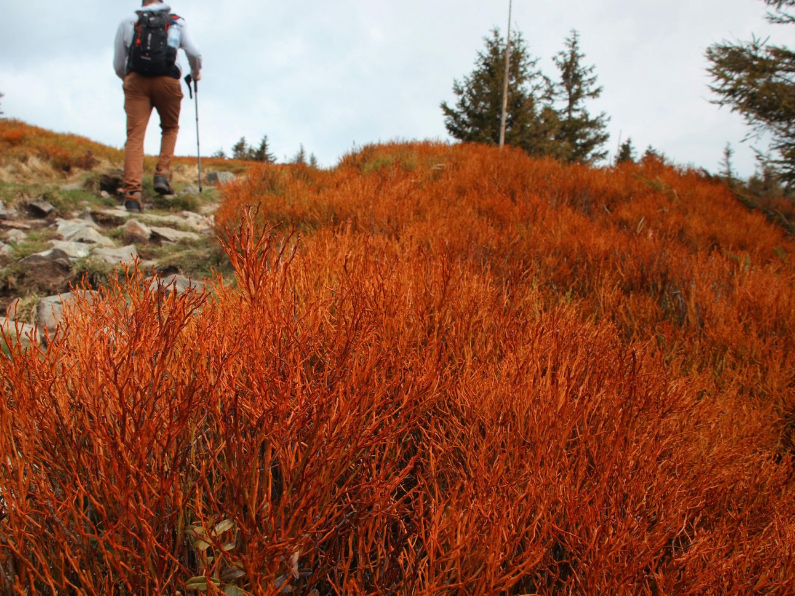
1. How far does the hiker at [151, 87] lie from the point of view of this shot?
Looking through the camera, the hiker at [151, 87] is about 434 centimetres away.
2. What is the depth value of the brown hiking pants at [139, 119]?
The brown hiking pants at [139, 119] is at a depth of 431 centimetres.
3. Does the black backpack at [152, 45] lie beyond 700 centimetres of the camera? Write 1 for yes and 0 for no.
0
